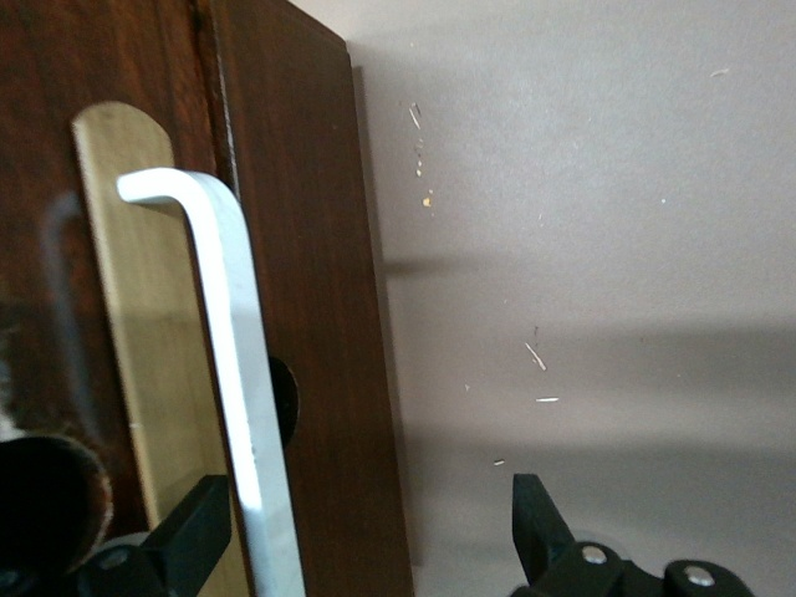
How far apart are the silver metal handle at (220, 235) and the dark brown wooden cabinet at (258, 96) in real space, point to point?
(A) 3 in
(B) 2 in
A

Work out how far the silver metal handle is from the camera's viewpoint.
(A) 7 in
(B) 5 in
B

